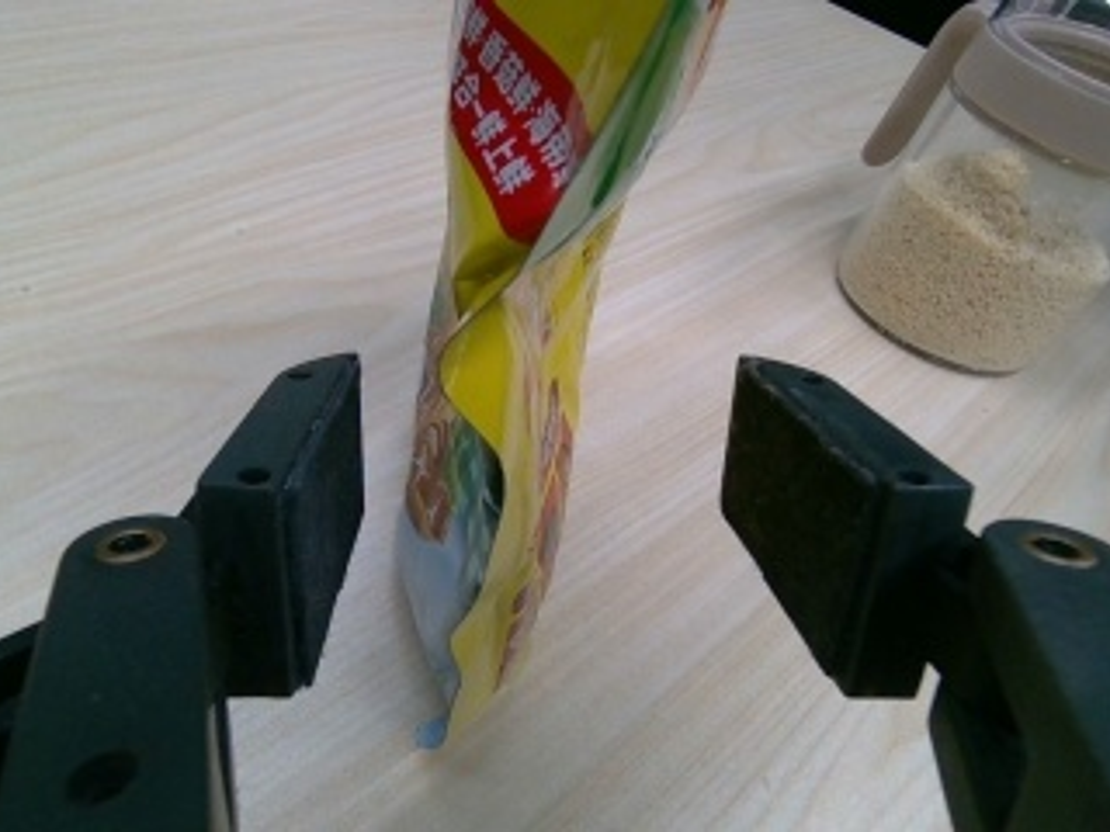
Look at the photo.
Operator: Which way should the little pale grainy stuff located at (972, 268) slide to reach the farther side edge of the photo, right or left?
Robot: left
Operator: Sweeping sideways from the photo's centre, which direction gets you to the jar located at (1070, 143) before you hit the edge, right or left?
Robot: right
